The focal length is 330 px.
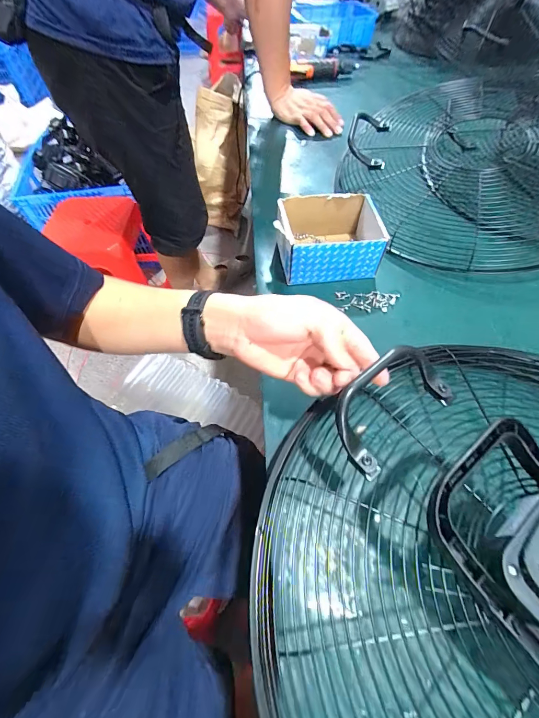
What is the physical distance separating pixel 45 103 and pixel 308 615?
9.351 ft

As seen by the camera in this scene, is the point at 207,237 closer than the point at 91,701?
No

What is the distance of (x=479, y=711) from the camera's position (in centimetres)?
25.9

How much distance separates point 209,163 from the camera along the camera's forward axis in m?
1.415

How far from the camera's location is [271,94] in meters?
0.697

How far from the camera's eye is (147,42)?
52.3 cm

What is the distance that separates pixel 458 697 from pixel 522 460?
0.181m

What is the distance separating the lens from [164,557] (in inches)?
16.22

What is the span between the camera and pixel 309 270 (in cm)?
43.6

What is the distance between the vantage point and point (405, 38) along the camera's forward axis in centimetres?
88.6

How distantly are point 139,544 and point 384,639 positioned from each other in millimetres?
265

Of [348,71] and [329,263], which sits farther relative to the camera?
[348,71]

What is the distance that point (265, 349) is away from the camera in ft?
0.941

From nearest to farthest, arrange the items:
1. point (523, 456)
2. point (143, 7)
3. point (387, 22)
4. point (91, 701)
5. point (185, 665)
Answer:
1. point (523, 456)
2. point (91, 701)
3. point (185, 665)
4. point (143, 7)
5. point (387, 22)

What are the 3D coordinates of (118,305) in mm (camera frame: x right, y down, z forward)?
(-155, -57, 330)

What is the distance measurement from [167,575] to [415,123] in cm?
76.6

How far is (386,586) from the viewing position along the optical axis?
298mm

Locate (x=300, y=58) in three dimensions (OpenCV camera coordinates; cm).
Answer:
(8.3, -80.5, 80.5)

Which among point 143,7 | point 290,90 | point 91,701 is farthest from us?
point 290,90

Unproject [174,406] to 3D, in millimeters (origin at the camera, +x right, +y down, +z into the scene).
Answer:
(-190, 89, 657)

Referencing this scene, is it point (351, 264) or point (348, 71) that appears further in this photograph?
point (348, 71)

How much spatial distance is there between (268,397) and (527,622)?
0.254m

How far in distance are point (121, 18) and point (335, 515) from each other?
0.788 m
